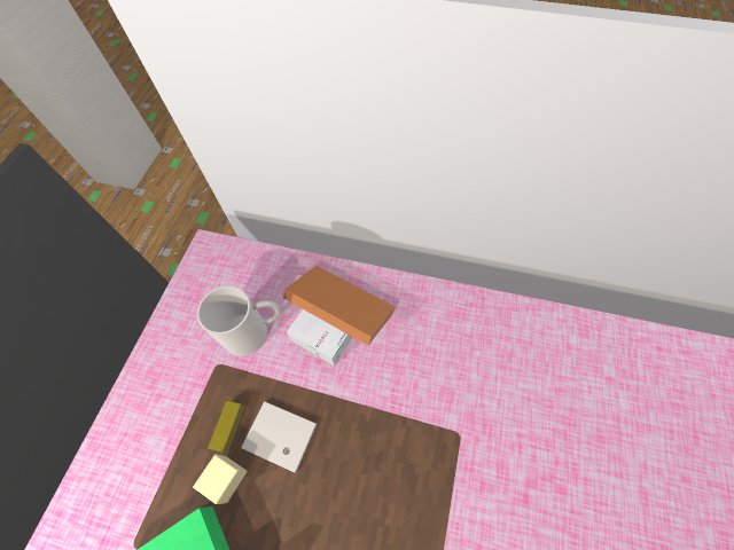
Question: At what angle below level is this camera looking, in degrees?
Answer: 62

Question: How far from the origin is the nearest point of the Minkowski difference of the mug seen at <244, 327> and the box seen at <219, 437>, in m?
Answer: 0.078

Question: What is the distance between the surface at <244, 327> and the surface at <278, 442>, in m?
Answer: 0.186

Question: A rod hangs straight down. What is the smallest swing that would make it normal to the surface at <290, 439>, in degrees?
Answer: 0

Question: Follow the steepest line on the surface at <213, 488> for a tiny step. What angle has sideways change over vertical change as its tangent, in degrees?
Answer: 90

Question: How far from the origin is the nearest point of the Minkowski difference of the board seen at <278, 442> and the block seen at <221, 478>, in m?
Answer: 0.021

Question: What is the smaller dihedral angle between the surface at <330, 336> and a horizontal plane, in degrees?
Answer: 0

